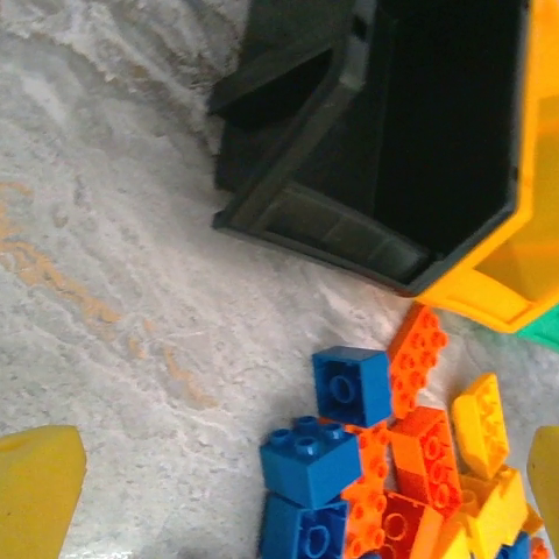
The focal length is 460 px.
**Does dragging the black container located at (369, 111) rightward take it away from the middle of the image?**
yes

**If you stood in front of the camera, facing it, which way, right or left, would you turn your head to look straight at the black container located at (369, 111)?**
left

